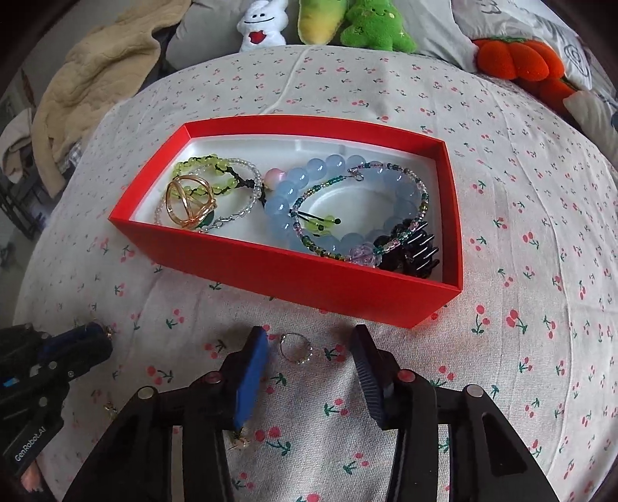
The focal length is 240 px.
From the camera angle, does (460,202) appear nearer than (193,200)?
No

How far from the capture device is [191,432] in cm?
5.1

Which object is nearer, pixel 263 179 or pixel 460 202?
pixel 263 179

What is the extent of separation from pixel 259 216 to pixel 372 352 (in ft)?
0.27

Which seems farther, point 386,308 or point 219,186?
point 219,186

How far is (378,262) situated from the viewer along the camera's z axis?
0.261 ft

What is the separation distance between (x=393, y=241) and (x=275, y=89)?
29.1 cm

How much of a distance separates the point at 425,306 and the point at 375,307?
0.87 inches

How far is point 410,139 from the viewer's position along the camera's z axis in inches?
4.33

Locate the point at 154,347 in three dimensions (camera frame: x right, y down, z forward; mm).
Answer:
(-96, 47, 119)

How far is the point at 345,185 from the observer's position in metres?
0.12

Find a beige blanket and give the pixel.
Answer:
[89,77]

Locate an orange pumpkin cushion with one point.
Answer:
(518,58)

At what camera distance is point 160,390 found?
4.24 inches

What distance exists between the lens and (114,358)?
113 mm

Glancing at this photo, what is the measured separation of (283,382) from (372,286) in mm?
66

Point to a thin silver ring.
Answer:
[295,347]

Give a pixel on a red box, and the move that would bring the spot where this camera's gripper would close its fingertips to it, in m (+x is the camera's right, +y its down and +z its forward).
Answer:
[309,281], offset (-0.002, -0.033, -0.036)

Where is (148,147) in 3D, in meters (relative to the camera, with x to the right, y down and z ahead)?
(-0.210, -0.161, 0.225)

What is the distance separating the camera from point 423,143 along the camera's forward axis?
0.356ft

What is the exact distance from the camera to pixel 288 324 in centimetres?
12.2
